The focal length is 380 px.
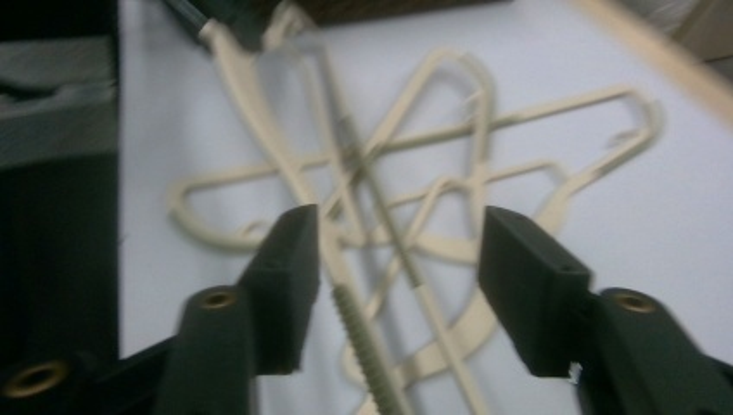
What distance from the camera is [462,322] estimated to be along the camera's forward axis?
22.1 centimetres

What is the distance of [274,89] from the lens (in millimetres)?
332

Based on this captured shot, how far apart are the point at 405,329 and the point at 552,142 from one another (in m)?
0.206

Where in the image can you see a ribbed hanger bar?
[346, 319]

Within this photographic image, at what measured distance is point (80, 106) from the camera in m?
1.265

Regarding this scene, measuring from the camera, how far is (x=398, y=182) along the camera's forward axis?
10.99 inches

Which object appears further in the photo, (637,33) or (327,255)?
(637,33)

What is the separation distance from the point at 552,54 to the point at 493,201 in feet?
0.716

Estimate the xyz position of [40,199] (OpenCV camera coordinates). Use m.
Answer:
(-0.300, -0.007, 0.344)

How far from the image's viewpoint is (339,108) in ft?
1.056

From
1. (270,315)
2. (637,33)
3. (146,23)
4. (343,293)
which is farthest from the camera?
(637,33)

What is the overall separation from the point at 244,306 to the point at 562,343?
2.34 inches

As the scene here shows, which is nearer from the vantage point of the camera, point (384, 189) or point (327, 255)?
point (327, 255)

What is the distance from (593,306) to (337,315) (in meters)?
0.169

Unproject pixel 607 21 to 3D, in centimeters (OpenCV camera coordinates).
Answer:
(30.4, -23.4, 46.8)

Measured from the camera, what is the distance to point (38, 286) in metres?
0.261

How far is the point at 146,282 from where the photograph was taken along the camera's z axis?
224 mm

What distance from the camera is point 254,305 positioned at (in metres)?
0.069
